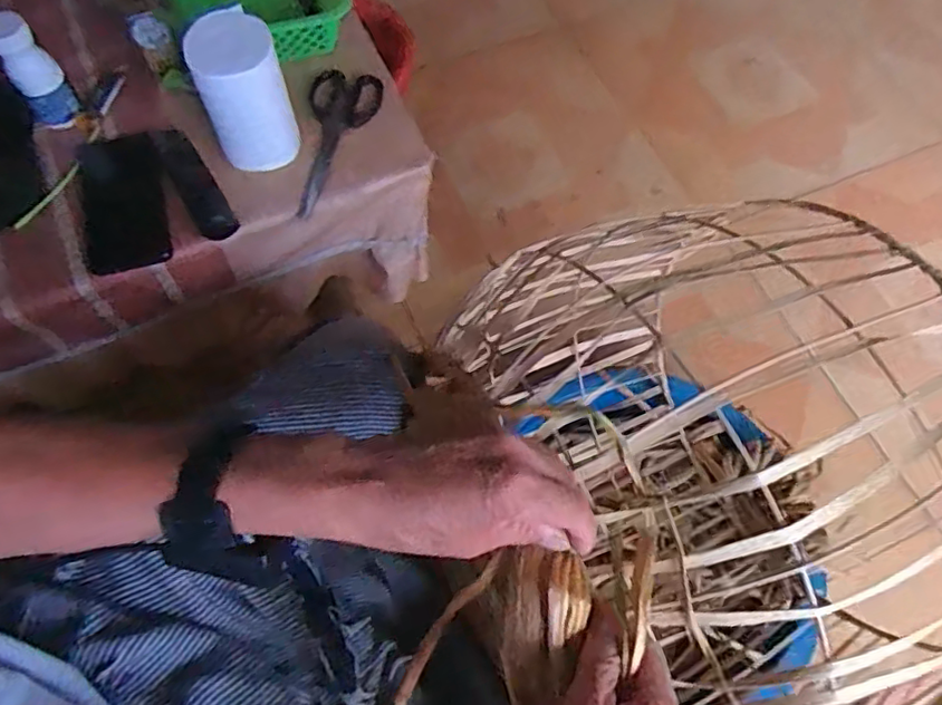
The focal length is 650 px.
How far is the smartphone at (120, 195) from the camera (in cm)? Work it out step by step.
Edges: (115, 138), (131, 270)
Real size across the line of sight ≈ 13.6 cm
Size in pixels = √((131 - 115)² + (270 - 138)²) = 133 px
Distance = focal length · real size / size in pixels = 650 · 13.6 / 133 = 66.5 cm
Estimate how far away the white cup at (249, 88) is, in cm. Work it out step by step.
Edges: (217, 10), (264, 171)
Real size across the line of sight ≈ 16.6 cm
Size in pixels = √((264 - 217)² + (171 - 10)²) = 168 px
Distance = focal length · real size / size in pixels = 650 · 16.6 / 168 = 64.2 cm
